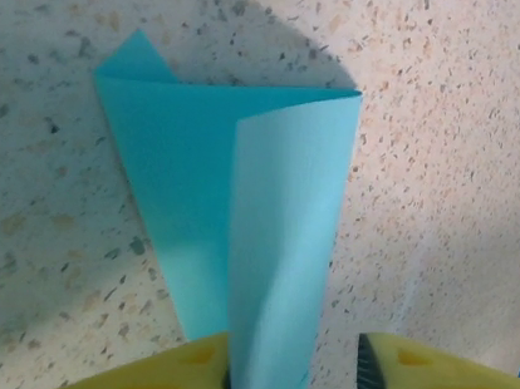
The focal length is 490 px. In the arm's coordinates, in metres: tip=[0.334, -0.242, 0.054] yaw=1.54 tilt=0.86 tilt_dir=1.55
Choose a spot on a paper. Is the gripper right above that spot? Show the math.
Paper: at (212, 188)
Where the gripper would land: (174, 268)
Error right in the image ≈ 0.012 m
Error up in the image ≈ 0.017 m
Image right, in the arm's axes = (cos(yaw), sin(yaw)) = (cos(1.54), sin(1.54)) = (0.031, 1.000)
Image up, in the arm's axes = (-sin(yaw), cos(yaw)) = (-1.000, 0.031)
Move = error right × image right + error up × image up = 0.012 × (0.031, 1.000) + 0.017 × (-1.000, 0.031) = (-0.017, 0.013) m
Target = tip + move = (0.334, -0.242) + (-0.017, 0.013) = (0.317, -0.229) m
Length of the move = √((-0.017)² + 0.013²) = 0.021 m
Lined up (within 0.02 m)? 0.021 ≥ 0.02, so no
